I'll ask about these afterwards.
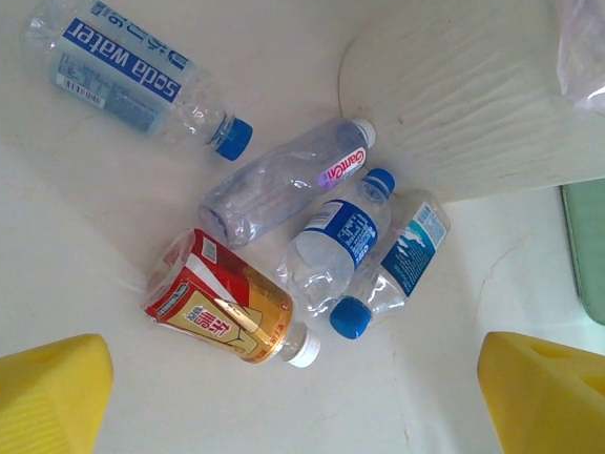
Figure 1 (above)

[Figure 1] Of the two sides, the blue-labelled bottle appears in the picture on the left.
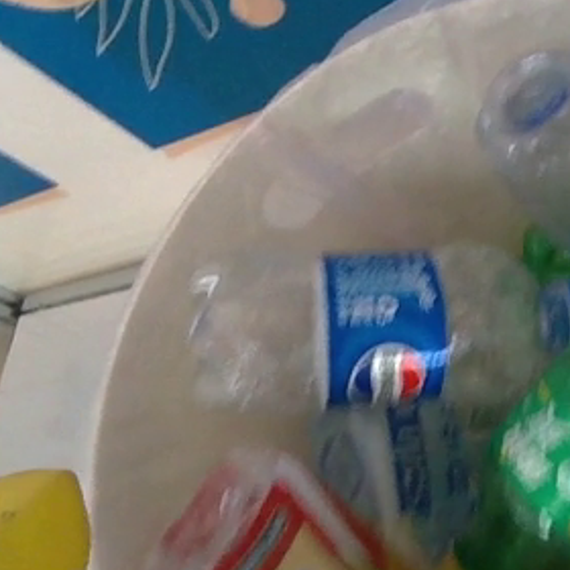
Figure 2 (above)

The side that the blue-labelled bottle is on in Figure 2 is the right.
